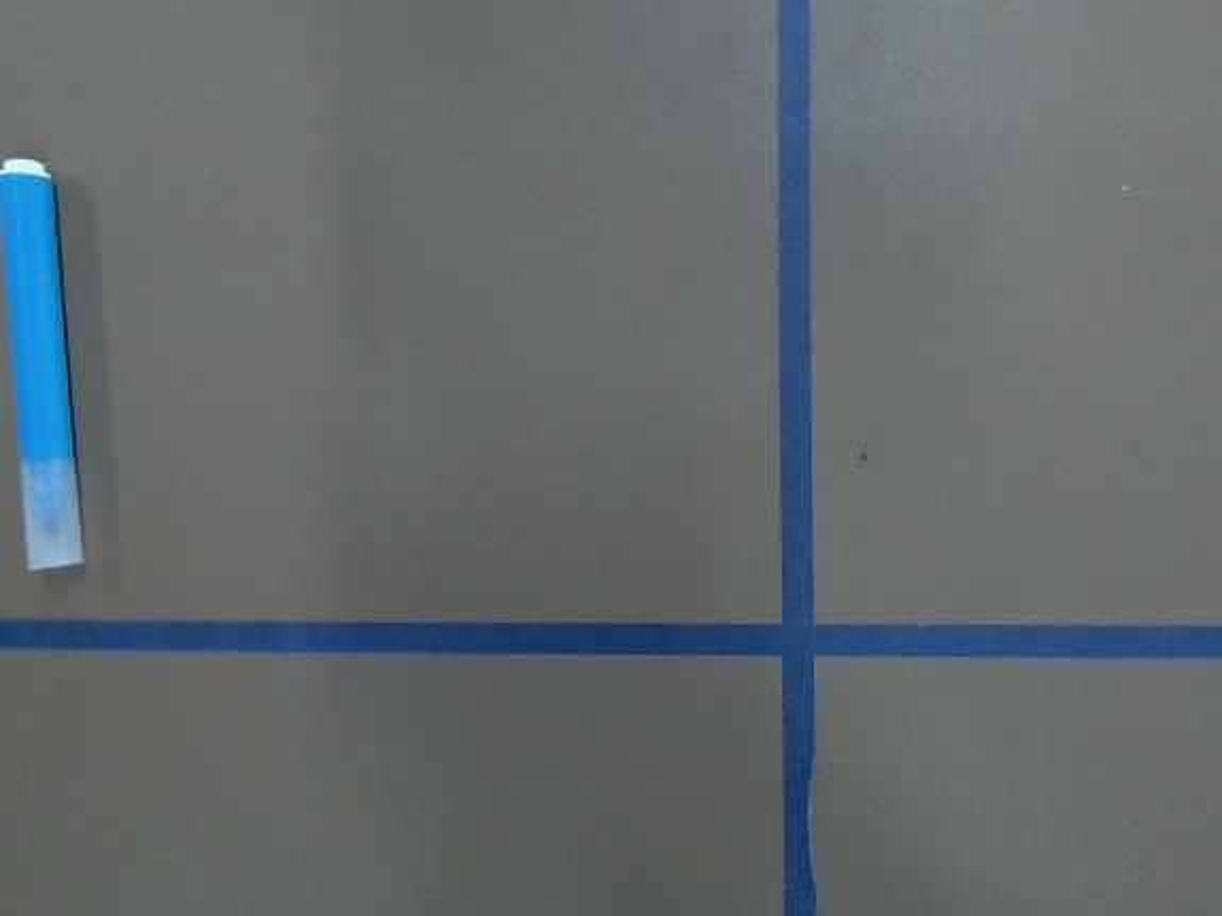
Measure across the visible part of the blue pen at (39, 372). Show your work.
Actual span ≈ 13.1 cm
Edges: (23, 161), (55, 565)
Apparent span = √((55 − 23)² + (565 − 161)²) = 405 px
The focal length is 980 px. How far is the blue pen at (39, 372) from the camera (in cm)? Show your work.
Distance = focal length × actual span ÷ apparent span = 980 × 13.1 ÷ 405 = 31.7 cm
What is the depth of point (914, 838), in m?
0.303
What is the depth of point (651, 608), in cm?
31.0
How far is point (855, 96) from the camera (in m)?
0.308
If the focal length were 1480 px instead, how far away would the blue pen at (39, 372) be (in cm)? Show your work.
Distance = focal length × actual span ÷ apparent span = 1480 × 13.1 ÷ 405 = 47.9 cm
